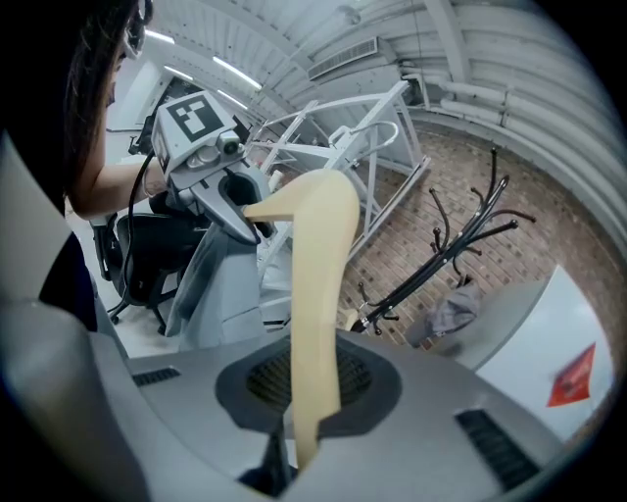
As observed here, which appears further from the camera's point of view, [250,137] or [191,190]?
[250,137]

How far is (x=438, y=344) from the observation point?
1.901 ft

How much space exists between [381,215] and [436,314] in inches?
31.47

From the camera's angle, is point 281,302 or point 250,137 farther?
point 250,137

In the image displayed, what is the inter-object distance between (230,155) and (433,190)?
2.049 ft

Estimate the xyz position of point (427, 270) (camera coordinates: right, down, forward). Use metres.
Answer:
(0.375, 0.063, 0.426)

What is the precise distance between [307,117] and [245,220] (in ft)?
5.00

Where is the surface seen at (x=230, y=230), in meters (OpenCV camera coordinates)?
(-0.097, -0.023, 0.155)

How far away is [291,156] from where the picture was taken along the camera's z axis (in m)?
1.31

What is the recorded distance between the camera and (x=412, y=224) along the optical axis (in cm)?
92.3

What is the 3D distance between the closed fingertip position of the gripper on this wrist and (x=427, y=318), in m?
0.45

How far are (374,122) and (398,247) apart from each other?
0.78 m

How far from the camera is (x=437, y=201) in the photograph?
433 mm

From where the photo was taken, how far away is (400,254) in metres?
0.94

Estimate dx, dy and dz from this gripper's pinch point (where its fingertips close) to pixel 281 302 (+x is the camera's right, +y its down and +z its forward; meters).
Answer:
(-0.246, 0.328, 0.950)

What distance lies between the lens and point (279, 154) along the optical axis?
1362 mm

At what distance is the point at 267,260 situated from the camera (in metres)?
0.74

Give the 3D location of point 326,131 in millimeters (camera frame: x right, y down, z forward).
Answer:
(110, -1190, 1238)

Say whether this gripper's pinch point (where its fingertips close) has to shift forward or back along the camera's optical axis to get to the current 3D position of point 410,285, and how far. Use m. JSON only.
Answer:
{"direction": "forward", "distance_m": 0.348}

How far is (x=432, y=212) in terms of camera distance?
2.769 ft

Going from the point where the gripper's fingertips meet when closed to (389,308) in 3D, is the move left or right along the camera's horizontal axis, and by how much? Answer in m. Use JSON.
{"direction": "right", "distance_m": 0.274}

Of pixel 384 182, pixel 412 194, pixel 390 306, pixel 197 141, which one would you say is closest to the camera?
pixel 197 141

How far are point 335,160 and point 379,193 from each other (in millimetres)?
748

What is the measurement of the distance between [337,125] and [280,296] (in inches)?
57.76

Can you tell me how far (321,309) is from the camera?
7.8cm

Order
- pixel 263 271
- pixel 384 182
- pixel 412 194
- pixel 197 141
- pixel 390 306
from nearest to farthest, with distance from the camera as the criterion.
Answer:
pixel 197 141
pixel 390 306
pixel 263 271
pixel 412 194
pixel 384 182

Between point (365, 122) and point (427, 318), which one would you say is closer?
point (427, 318)
